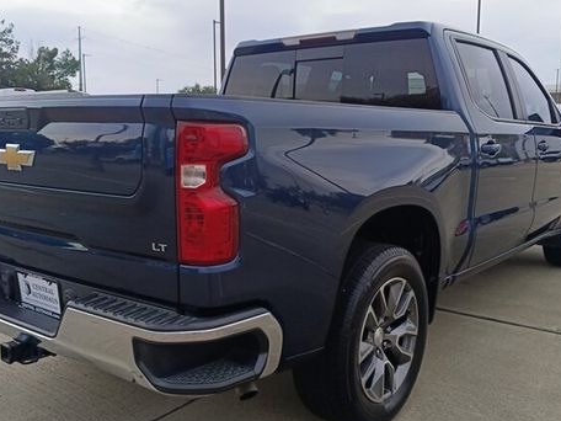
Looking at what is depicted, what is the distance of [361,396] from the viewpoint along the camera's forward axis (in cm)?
270

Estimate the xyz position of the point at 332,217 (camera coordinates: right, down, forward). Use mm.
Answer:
(207, 27, 2454)

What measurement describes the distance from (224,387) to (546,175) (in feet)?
11.4

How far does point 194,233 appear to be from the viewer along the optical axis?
6.74 feet

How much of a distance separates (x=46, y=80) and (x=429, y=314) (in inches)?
2398

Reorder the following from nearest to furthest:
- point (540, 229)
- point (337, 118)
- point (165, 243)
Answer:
point (165, 243), point (337, 118), point (540, 229)

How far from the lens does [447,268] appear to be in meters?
3.46

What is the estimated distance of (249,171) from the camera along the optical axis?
213 cm

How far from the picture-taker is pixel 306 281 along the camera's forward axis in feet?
7.80

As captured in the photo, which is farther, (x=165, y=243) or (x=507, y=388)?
(x=507, y=388)

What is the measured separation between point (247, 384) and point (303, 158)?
0.87 metres

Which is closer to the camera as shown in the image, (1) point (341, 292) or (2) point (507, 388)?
(1) point (341, 292)

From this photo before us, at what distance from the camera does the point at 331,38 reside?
388 centimetres

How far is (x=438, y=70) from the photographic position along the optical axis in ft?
11.6

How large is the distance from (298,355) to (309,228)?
50 centimetres

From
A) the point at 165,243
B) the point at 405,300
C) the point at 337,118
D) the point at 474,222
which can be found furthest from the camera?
the point at 474,222

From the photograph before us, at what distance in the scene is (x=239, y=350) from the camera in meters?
2.25

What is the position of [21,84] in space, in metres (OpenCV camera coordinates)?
(-22.86, -11.13, 53.96)

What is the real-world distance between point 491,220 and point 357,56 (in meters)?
1.32

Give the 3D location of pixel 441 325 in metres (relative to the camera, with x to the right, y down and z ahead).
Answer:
(1.10, 0.79, 4.27)

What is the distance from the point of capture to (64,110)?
91.9 inches

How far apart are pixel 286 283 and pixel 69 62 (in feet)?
222

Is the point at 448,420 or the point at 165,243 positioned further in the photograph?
the point at 448,420
